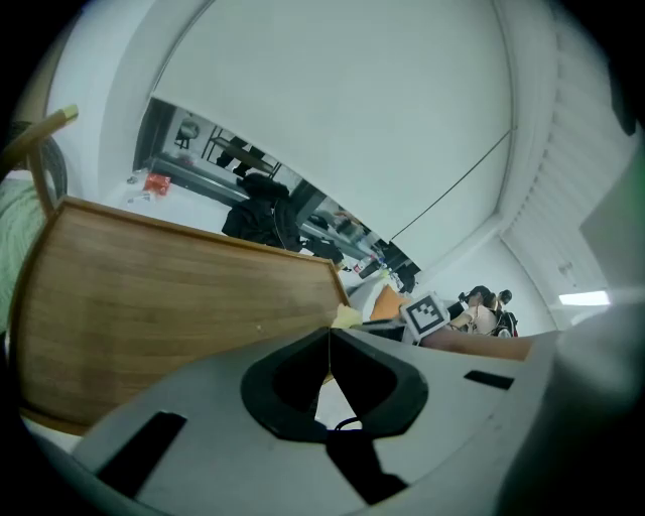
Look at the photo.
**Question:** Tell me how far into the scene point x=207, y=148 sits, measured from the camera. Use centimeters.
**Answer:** Somewhere near 97 cm.

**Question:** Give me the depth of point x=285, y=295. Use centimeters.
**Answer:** That's 31 cm.

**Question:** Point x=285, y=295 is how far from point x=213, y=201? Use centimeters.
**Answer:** I'd say 72 cm.

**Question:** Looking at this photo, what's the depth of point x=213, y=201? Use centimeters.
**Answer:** Somewhere near 66 cm.

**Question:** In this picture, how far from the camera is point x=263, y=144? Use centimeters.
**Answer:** 51 cm.

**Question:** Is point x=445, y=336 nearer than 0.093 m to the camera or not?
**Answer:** No.

